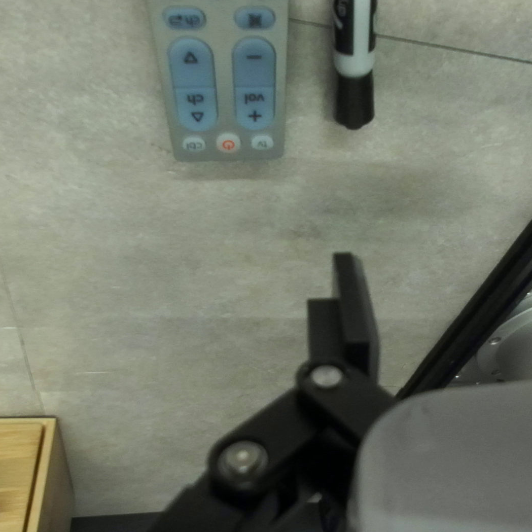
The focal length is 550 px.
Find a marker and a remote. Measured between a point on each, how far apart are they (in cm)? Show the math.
Marker: at (354, 56), depth: about 20.8 cm
Remote: at (223, 85), depth: about 20.6 cm
Difference in the image plane: about 5.1 cm
Depth difference = 20.8 - 20.6 = 0.2 cm
Straight-line distance = sqrt(difference in the image plane^2 + depth difference^2) = sqrt(5.1^2 + 0.2^2) = 5.1 cm
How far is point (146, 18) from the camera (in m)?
0.204
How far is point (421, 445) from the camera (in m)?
0.074
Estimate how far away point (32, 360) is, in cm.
37.3
